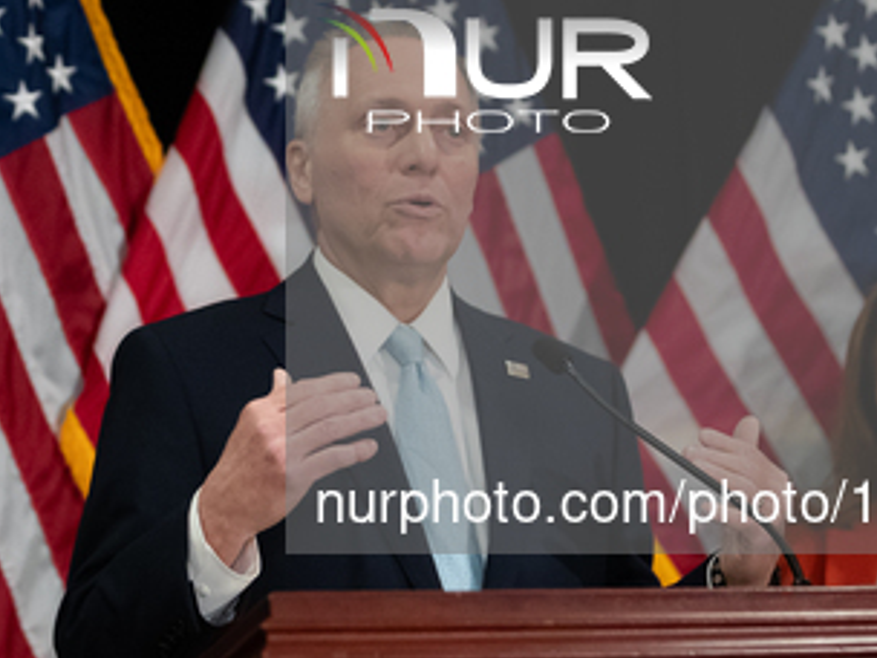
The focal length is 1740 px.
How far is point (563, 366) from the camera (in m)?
1.53
